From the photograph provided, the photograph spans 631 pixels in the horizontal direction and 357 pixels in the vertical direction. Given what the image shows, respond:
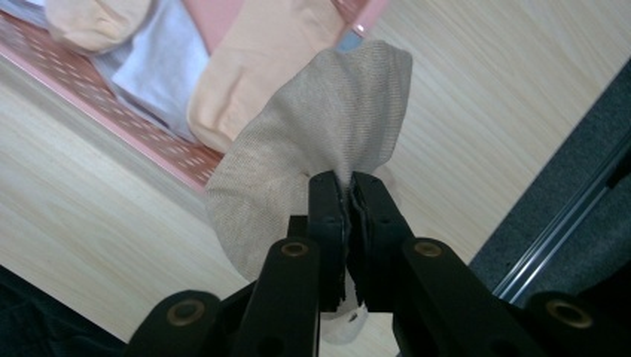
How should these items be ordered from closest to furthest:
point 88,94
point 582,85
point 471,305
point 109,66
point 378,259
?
point 471,305, point 378,259, point 88,94, point 109,66, point 582,85

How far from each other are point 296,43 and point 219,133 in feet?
0.338

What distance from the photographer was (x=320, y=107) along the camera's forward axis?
12.4 cm

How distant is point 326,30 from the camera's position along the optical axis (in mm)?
280

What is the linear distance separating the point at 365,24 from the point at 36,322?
0.378 m

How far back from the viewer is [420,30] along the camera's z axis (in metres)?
0.300

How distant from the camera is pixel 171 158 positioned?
0.215 metres

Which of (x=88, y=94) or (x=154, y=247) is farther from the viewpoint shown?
(x=154, y=247)

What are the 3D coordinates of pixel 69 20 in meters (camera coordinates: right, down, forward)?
(-0.185, -0.119, 0.242)

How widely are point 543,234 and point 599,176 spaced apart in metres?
0.270

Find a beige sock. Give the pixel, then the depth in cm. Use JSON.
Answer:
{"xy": [313, 165], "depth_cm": 13.9}

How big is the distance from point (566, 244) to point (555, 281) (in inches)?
5.20

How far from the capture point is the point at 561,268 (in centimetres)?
109.1

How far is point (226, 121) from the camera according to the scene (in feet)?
0.897

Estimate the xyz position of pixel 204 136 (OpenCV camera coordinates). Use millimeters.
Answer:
(-90, -34, 263)

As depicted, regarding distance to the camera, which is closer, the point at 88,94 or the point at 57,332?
the point at 88,94

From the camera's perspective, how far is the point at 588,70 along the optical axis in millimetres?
325

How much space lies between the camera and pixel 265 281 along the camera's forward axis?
0.063 meters
